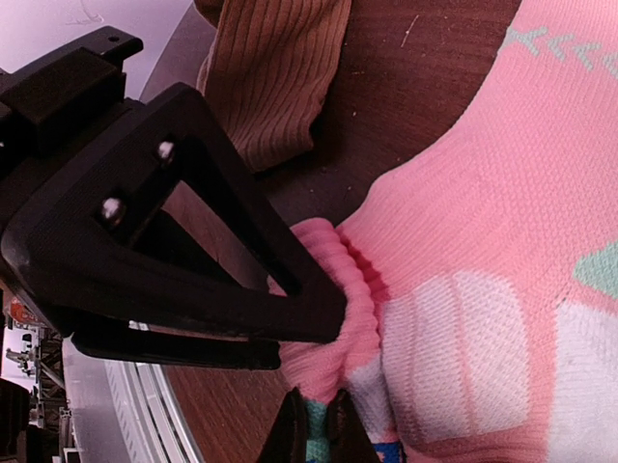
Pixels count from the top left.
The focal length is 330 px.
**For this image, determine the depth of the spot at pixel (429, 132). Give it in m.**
0.099 metres

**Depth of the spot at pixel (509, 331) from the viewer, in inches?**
2.5 inches

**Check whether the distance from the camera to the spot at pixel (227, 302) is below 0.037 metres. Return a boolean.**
false

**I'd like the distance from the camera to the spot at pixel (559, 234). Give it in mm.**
61 millimetres

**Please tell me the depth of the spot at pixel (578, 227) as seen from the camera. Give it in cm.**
5.8 centimetres

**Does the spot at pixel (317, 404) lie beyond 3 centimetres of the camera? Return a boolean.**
true

